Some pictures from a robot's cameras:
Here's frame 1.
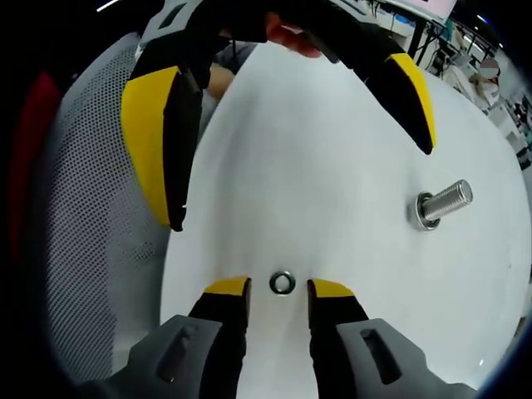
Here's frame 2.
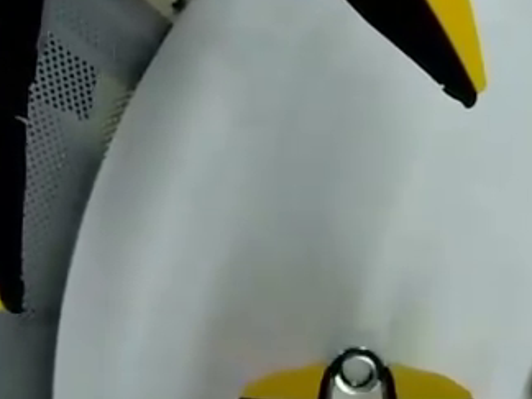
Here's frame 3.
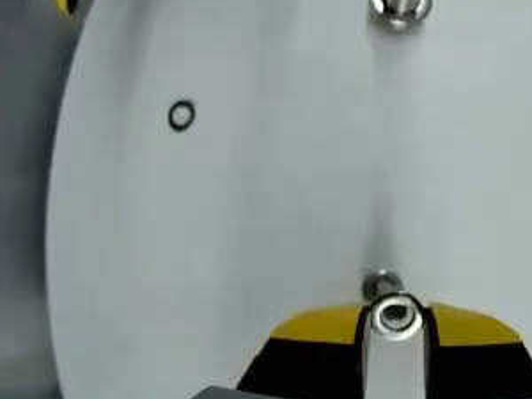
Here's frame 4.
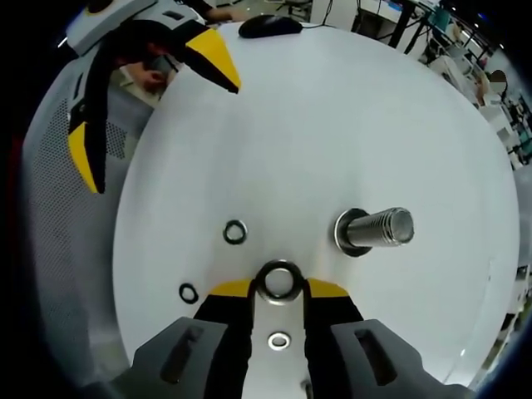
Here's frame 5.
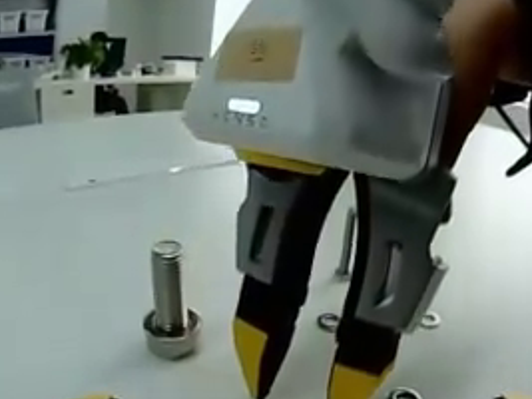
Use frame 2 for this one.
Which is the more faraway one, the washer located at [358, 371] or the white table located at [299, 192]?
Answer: the white table
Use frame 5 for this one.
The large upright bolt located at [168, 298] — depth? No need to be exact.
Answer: approx. 23 centimeters
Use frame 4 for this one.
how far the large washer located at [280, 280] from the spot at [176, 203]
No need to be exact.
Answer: approx. 11 centimeters
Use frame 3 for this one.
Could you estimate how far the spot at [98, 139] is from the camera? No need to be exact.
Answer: approx. 23 centimeters
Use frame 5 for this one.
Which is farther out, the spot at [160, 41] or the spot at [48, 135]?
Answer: the spot at [160, 41]
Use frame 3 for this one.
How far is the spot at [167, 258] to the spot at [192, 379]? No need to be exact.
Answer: approx. 7 centimeters
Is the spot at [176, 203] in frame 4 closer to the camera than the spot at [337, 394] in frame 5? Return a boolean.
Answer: true
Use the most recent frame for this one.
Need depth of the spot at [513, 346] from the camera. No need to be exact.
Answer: approx. 26 centimeters
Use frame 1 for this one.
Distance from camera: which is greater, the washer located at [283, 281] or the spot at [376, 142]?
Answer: the spot at [376, 142]
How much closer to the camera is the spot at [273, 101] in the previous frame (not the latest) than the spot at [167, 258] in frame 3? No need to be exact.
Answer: 6 centimeters
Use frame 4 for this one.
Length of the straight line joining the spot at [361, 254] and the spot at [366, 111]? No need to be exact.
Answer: approx. 15 centimeters
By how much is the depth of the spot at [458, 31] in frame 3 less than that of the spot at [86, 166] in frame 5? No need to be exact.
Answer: 44 centimeters
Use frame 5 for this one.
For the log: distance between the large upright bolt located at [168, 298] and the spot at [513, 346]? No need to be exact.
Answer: approx. 24 centimeters
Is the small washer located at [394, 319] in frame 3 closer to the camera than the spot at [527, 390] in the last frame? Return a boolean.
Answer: true
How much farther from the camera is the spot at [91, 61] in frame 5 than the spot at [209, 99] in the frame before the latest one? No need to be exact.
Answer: 307 centimeters
